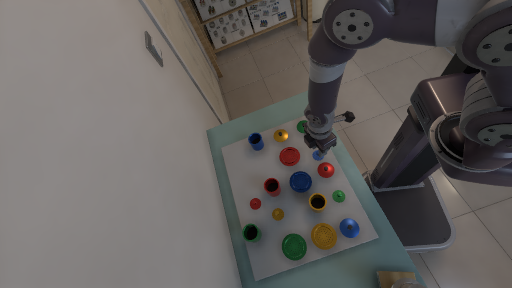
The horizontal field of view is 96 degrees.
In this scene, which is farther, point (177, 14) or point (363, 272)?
point (177, 14)

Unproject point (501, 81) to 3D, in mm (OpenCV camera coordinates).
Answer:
(297, -76, 279)

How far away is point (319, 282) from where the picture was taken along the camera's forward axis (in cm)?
68.1

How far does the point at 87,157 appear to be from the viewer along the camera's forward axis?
1.057 ft

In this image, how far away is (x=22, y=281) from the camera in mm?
200

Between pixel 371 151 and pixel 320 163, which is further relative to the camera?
pixel 371 151

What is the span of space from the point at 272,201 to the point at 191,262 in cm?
37.8

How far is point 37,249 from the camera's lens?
0.220 meters

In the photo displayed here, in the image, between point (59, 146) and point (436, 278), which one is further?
point (436, 278)

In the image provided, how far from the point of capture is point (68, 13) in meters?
0.402

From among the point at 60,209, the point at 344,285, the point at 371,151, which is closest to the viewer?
the point at 60,209

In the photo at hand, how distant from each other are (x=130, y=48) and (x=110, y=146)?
34.3 centimetres

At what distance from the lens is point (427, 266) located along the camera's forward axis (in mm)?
1289

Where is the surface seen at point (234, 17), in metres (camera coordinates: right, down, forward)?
(-0.213, -1.252, 2.281)

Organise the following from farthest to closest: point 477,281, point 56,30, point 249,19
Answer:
point 249,19 > point 477,281 > point 56,30

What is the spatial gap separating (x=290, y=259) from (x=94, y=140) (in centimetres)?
61.7

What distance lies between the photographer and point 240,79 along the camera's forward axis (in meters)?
2.265

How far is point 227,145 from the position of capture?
0.957 meters

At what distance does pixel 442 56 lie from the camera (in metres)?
1.880

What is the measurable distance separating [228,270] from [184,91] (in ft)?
2.237

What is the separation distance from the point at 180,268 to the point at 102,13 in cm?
57.6

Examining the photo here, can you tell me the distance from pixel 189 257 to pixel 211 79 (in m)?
1.720

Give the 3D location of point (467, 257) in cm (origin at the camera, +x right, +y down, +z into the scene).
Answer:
(116.5, 62.5, 126.9)
